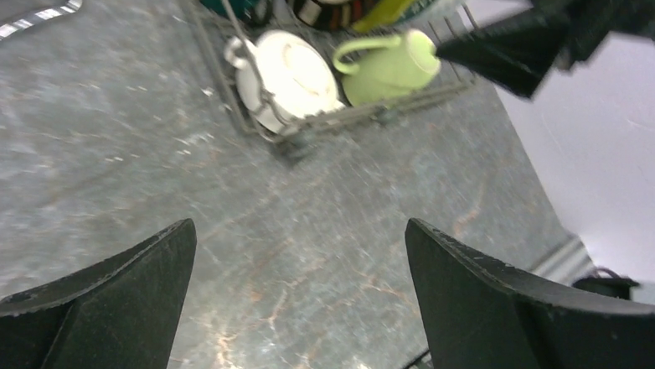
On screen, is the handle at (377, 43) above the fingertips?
yes
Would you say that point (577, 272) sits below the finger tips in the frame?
yes
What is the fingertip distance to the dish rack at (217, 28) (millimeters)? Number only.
348
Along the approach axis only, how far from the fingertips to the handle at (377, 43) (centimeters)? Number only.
30.9
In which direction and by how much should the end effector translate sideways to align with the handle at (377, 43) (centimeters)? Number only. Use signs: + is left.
-8.7
